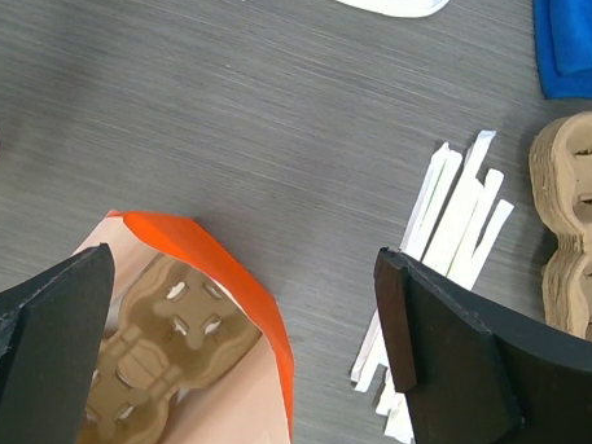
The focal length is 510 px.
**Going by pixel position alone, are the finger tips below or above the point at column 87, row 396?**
Above

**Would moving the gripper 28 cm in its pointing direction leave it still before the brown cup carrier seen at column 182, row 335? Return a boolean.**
False

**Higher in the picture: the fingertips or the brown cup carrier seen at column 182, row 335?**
The fingertips

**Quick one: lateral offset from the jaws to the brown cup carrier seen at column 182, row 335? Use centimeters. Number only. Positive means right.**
-6

